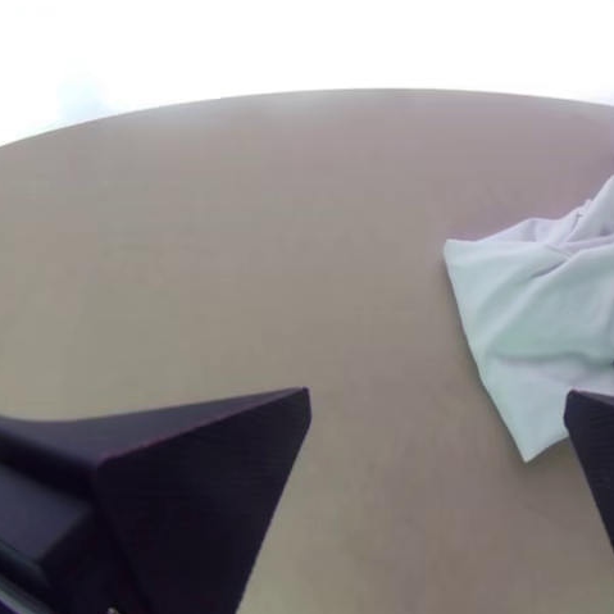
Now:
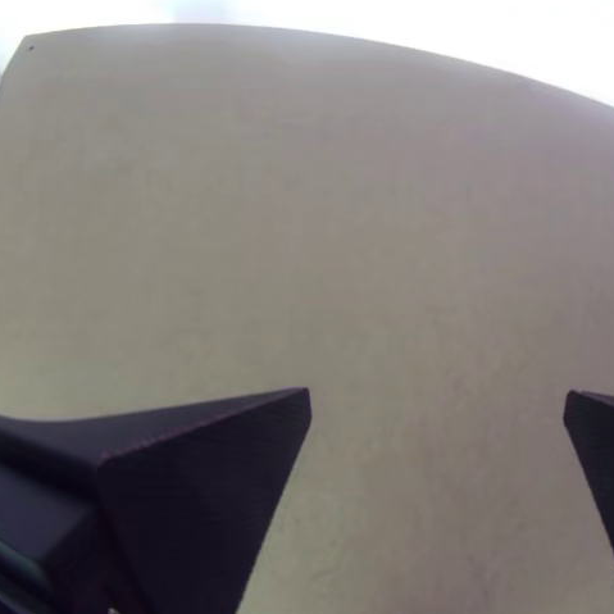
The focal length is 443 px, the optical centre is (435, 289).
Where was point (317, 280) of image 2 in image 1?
[209, 391]
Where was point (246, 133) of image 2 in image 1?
[113, 247]
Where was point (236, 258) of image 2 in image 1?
[130, 388]
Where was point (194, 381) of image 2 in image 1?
hidden
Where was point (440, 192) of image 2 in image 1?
[321, 257]
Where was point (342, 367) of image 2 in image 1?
hidden
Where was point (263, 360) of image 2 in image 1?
hidden
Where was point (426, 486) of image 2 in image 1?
[364, 568]
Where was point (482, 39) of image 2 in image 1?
[365, 46]
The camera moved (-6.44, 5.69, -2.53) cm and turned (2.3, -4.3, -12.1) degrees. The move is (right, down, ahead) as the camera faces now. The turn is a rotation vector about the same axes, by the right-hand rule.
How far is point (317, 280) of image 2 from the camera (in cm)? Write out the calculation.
Same point in image 1: (209, 391)
Lens distortion: too large to triangulate
Depth ≈ 30.8 cm
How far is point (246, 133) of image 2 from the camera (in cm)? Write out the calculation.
Same point in image 1: (113, 247)
Lens distortion: too large to triangulate
Depth ≈ 32.5 cm
